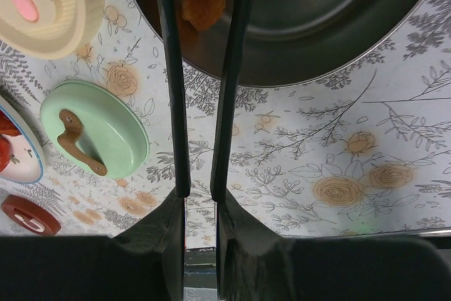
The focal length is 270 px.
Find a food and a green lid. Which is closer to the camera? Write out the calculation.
Food: at (203, 14), depth ≈ 12.8 cm
Green lid: at (113, 141), depth ≈ 24.4 cm
Depths: 12.8 < 24.4
Closer to the camera: food
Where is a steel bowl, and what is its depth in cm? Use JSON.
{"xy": [310, 36], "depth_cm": 14.1}
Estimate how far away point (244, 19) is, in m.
0.110
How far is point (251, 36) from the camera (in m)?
0.151
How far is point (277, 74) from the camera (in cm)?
14.6
